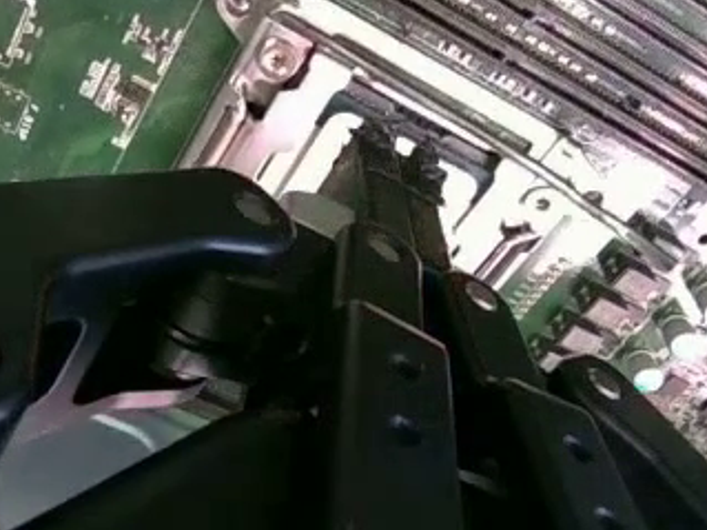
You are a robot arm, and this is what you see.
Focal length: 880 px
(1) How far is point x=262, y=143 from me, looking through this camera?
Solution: ~7.6 inches
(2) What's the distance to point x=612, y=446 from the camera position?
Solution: ~4.4 inches
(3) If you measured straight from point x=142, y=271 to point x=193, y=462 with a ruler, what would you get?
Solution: ~1.0 inches
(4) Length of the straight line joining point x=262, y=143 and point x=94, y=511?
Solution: ~5.2 inches
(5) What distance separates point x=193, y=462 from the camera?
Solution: ~3.0 inches
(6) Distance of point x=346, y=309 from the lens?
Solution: ~3.9 inches
